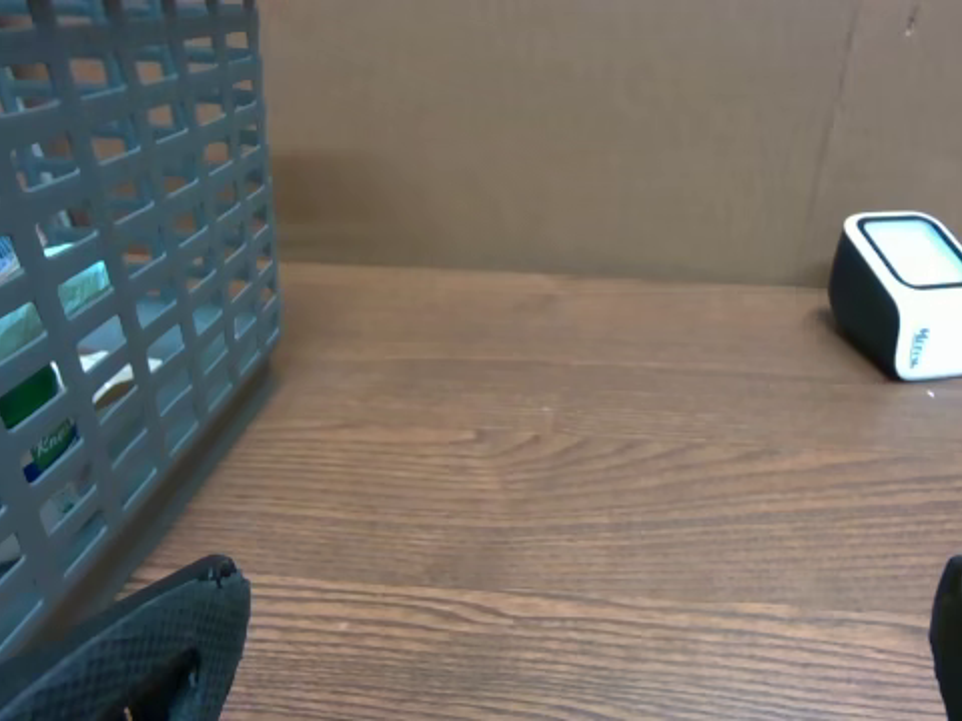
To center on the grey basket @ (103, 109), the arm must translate left.
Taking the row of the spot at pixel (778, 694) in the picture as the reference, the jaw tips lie above it.
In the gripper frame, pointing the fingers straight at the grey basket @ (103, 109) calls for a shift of 6.8 inches to the left and 2.0 inches up.
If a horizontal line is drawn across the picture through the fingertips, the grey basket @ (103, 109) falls above it.
